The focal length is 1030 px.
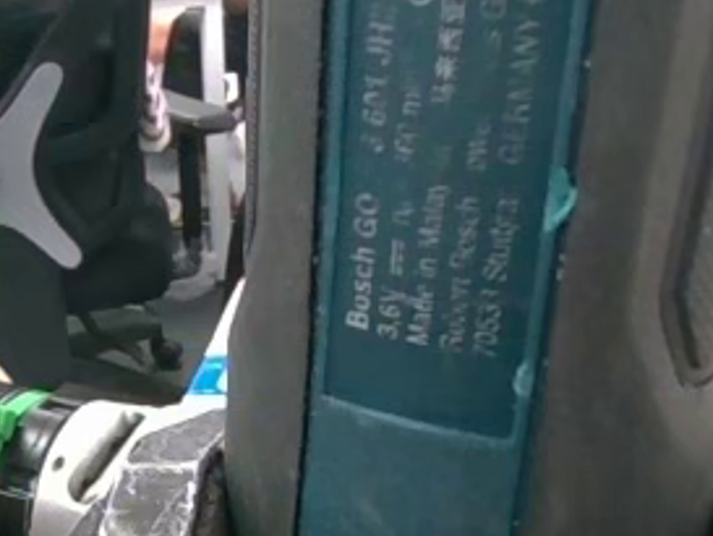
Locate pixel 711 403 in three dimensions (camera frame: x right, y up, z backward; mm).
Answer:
(24, -9, -67)

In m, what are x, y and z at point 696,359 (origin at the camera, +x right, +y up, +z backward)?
(0.021, -0.006, -0.064)

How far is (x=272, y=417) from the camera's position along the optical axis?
68 mm

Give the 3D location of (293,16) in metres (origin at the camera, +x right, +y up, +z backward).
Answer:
(-0.004, 0.015, -0.062)

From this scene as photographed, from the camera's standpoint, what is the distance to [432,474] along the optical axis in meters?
0.064

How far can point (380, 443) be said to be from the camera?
0.065 meters

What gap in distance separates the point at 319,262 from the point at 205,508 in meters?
0.021

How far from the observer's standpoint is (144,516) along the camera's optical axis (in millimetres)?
70

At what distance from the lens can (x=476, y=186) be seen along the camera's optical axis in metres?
0.059

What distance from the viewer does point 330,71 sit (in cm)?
6.1

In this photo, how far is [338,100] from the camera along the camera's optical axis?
0.061m

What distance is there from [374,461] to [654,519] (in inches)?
0.76

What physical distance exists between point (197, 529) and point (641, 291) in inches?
1.32

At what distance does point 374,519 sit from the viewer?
0.066m

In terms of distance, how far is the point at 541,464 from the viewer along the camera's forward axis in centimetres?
6.3

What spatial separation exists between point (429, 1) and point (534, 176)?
11 mm
